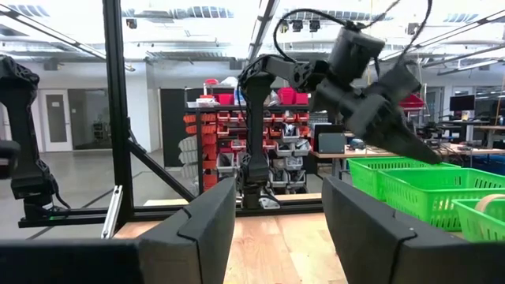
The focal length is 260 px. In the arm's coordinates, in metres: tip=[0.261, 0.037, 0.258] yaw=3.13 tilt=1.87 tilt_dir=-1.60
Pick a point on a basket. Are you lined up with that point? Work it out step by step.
Basket: pixel (421, 192)
Where the gripper would land if it went straight down: below the image
Offset right in the image ~ 0.190 m
Offset up in the image ~ 0.194 m
Image right, in the arm's axes = (cos(yaw), sin(yaw)) = (cos(3.13), sin(3.13)) = (-1.000, 0.012)
Image up, in the arm's axes = (-sin(yaw), cos(yaw)) = (-0.012, -1.000)
Move = offset right * image right + offset up * image up = 0.190 * (-1.000, 0.012) + 0.194 * (-0.012, -1.000) = (-0.192, -0.192) m
New position = tip + move = (0.261, 0.037) + (-0.192, -0.192) = (0.069, -0.155) m
Distance to move = sqrt((-0.192)**2 + (-0.192)**2) = 0.272 m
Lined up (within 0.02 m)? 0.272 >= 0.02, so no
